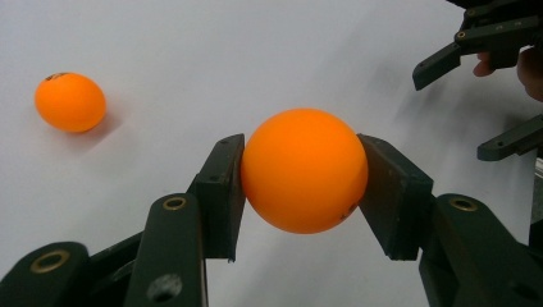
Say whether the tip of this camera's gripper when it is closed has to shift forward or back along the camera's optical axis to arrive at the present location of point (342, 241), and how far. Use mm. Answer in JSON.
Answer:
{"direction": "forward", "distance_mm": 82}

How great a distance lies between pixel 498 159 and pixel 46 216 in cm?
29.0

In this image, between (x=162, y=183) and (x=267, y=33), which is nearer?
(x=162, y=183)

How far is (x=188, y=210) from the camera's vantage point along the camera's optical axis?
68 mm

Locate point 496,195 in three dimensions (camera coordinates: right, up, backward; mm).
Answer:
(189, -35, -232)

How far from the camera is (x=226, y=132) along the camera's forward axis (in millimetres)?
221

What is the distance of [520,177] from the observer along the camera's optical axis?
24.4 cm

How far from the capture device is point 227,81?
0.806ft

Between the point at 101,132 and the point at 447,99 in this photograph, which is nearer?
the point at 101,132

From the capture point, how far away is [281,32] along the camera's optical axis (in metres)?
0.287

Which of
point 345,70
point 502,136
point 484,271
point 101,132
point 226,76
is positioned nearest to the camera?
point 484,271

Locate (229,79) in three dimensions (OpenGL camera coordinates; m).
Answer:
(-0.037, 0.066, -0.247)

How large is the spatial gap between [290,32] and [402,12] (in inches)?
6.11

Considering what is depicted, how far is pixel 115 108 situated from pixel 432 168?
0.263m

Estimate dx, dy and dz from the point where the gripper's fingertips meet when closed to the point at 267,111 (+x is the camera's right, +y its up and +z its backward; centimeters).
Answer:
(-1.4, 3.7, -12.5)

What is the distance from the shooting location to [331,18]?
310 mm

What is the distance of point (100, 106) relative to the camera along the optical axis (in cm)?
19.2

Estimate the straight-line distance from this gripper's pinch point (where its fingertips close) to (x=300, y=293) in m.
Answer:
0.106

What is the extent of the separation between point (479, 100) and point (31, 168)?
15.50 inches

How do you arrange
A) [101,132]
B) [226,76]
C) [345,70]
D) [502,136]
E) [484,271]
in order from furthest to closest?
[345,70], [226,76], [101,132], [502,136], [484,271]

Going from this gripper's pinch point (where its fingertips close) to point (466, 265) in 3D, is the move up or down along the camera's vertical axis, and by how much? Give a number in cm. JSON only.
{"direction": "down", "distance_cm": 2.0}

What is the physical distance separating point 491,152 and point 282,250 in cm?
14.9

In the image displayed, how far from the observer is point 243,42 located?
0.272 m

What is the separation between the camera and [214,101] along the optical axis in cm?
23.3

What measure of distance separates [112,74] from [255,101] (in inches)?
4.78

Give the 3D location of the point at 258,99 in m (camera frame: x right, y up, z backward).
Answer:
(-0.012, 0.047, -0.241)

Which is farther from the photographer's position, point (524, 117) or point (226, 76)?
point (524, 117)
